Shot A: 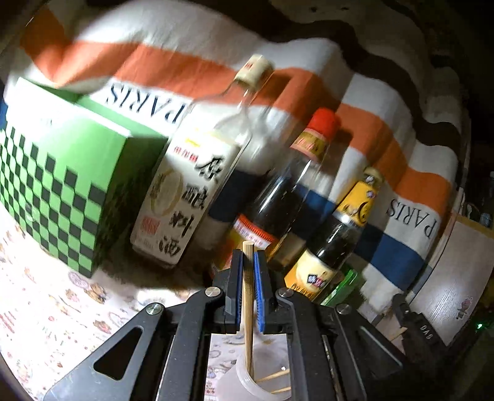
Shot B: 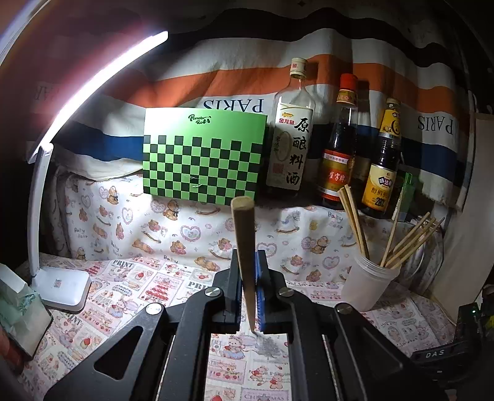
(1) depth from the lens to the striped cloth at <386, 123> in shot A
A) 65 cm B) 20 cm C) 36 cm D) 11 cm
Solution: B)
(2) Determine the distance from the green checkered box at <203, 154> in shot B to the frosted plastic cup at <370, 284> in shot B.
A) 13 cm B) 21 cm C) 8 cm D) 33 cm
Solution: D)
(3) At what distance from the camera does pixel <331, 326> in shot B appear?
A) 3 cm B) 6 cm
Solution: B)
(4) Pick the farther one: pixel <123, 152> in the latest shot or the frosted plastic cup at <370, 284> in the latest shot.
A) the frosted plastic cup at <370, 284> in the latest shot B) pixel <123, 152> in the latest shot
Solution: B)
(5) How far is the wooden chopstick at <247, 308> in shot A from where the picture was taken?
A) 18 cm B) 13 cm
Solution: B)
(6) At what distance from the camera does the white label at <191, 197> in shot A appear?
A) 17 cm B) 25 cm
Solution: A)
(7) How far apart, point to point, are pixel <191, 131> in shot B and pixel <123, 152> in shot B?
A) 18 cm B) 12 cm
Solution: A)
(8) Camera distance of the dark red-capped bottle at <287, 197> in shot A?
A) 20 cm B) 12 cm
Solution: A)
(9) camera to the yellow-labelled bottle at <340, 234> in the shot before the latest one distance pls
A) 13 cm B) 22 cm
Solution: B)
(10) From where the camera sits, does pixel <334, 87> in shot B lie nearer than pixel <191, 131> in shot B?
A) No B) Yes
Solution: A)
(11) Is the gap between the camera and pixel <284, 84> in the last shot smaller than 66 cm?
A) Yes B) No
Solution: A)
